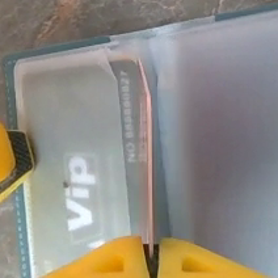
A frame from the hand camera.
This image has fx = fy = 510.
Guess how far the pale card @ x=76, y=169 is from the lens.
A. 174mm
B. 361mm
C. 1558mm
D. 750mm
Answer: A
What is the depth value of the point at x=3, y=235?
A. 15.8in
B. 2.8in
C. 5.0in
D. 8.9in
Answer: D
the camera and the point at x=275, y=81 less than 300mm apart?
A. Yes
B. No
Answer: A
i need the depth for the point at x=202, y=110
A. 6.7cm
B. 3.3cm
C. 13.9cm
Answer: C
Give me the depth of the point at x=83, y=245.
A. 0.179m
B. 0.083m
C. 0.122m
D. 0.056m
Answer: A
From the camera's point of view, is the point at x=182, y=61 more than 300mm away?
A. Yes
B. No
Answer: B
